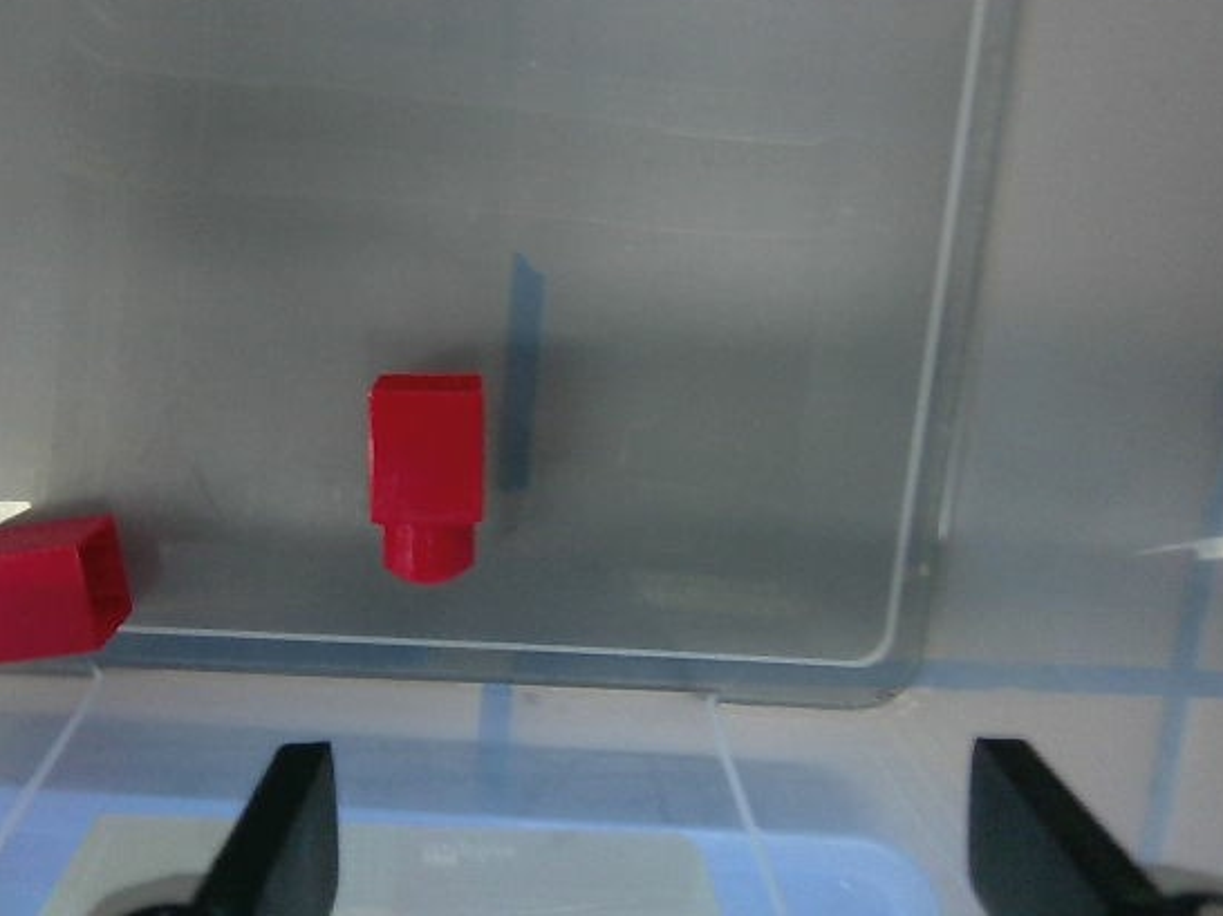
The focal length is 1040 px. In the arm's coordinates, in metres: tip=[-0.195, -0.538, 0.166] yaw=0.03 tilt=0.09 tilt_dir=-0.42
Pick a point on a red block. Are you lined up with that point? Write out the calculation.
Red block: pixel (25, 592)
Going straight down, the gripper lands at: (575, 489)
Error right in the image ≈ -0.153 m
Error up in the image ≈ -0.015 m
Image right, in the arm's axes = (cos(yaw), sin(yaw)) = (cos(0.03), sin(0.03)) = (1.000, 0.030)
Image up, in the arm's axes = (-sin(yaw), cos(yaw)) = (-0.030, 1.000)
Move = error right × image right + error up × image up = -0.153 × (1.000, 0.030) + (-0.015) × (-0.030, 1.000) = (-0.153, -0.020) m
Target = tip + move = (-0.195, -0.538) + (-0.153, -0.020) = (-0.348, -0.558) m
Length of the move = √((-0.153)² + (-0.020)²) = 0.154 m
Lined up (within 0.02 m)? 0.154 ≥ 0.02, so no
